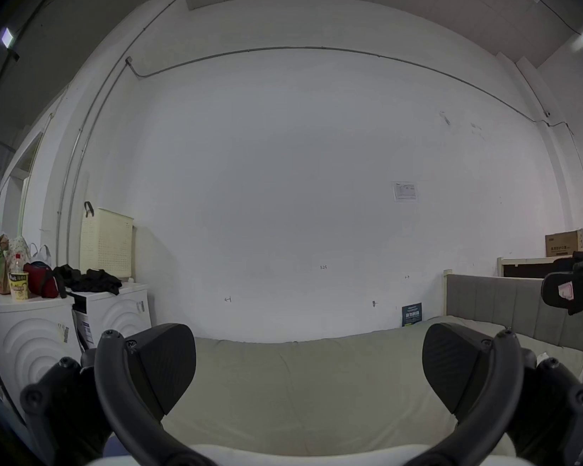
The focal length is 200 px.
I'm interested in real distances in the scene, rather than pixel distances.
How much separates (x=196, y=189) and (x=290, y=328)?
117.8cm

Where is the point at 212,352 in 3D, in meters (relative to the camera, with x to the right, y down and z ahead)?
(-0.460, 0.677, 0.965)

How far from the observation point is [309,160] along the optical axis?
138.3 cm

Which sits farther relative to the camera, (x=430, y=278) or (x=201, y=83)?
(x=201, y=83)

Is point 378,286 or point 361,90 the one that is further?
point 361,90

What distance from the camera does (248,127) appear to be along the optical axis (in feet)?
4.682

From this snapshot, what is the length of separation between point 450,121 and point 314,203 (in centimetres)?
177.5

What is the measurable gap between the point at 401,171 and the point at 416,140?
15.37 inches

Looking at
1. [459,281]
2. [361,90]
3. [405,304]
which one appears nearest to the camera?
[459,281]

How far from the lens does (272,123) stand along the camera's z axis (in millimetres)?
1426

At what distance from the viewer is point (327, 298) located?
126.2cm

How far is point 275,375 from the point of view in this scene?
757 millimetres

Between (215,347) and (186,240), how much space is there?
74.4 cm

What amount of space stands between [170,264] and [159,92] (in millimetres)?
1832

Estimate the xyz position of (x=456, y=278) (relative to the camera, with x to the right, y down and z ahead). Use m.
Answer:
(1.133, 0.333, 1.060)

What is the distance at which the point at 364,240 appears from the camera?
130.8 centimetres

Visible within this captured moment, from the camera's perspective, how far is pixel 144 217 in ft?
4.455

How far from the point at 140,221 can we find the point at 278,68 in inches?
73.38

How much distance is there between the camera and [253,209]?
4.411 ft

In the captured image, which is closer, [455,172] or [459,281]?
[459,281]

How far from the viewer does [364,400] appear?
0.518 meters

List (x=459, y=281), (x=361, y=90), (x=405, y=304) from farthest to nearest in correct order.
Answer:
(x=361, y=90)
(x=405, y=304)
(x=459, y=281)

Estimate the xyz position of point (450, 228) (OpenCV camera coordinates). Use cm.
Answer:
(129.6, -2.5, 129.9)
